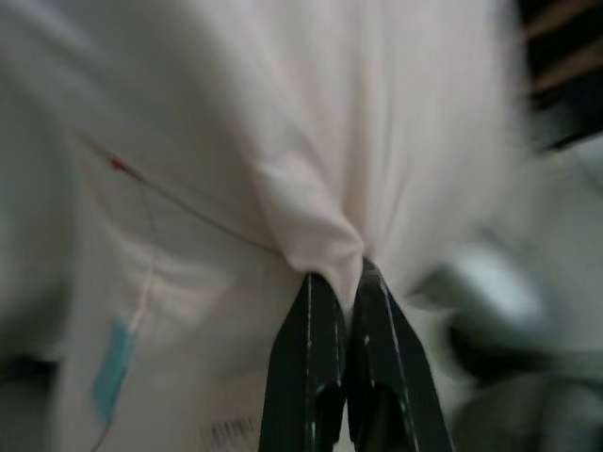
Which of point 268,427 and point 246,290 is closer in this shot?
point 268,427

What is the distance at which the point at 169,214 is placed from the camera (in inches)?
4.39

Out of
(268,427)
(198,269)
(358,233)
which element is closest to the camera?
(268,427)

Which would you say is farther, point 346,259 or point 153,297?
point 153,297

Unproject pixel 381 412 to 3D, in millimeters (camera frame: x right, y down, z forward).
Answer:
(13, 32, 65)

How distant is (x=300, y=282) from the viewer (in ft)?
0.30

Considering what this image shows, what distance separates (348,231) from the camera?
0.08 m

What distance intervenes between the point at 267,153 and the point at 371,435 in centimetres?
5.5

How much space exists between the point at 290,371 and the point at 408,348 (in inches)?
0.88

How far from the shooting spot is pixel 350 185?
0.299 ft

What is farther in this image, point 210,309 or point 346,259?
point 210,309

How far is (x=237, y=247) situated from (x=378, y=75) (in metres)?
0.06

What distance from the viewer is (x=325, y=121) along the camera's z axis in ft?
0.28

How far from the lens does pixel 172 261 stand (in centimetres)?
11.6

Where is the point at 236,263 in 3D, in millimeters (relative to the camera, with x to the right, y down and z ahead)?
(-19, 10, 106)

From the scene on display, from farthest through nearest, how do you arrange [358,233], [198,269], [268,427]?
[198,269]
[358,233]
[268,427]

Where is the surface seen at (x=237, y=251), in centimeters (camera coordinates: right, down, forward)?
(-1.8, 0.7, 10.6)

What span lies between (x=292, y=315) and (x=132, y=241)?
0.07 m

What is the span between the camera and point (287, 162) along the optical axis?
0.257ft

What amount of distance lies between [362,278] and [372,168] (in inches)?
1.01

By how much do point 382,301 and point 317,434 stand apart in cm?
2.8

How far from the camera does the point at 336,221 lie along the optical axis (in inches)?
3.19

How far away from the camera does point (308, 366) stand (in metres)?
0.07
